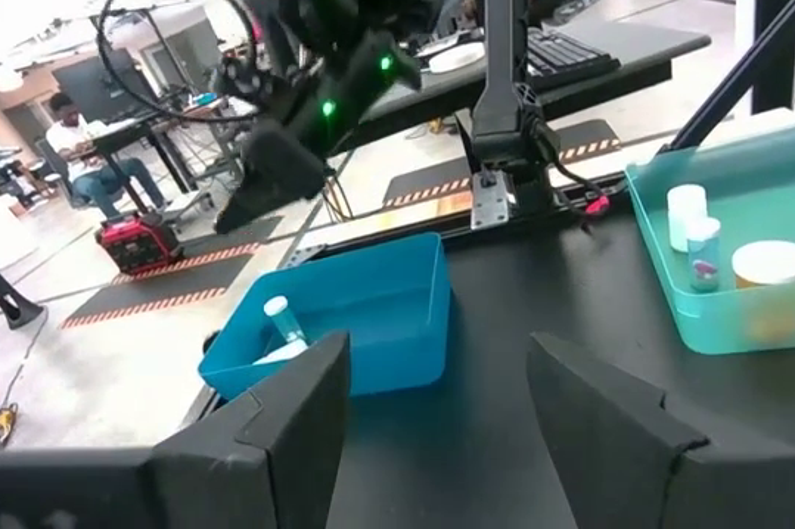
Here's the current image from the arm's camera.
Query: How far forward along the gripper's pointing direction does the white cap at pixel (772, 263) sit relative to the gripper's fingertips? Measure in cm. Tell me briefly.
Result: Approx. 22.5 centimeters.
Query: Compute the lateral displacement of the white cap at pixel (772, 263) from the center of the fingertips. Measure in cm. Tell me briefly.
Result: Something like 25.8 centimeters right.
